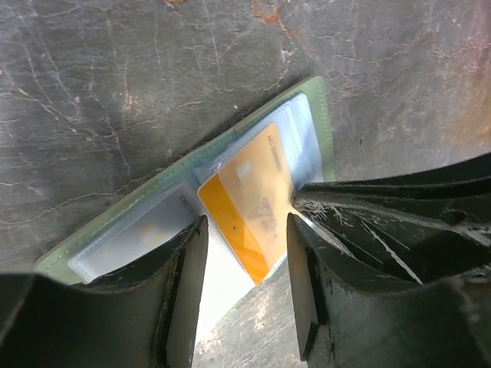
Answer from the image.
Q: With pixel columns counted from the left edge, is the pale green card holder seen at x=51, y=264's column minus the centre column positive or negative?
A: Negative.
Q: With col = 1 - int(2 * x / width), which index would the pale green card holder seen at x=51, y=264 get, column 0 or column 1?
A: Column 1.
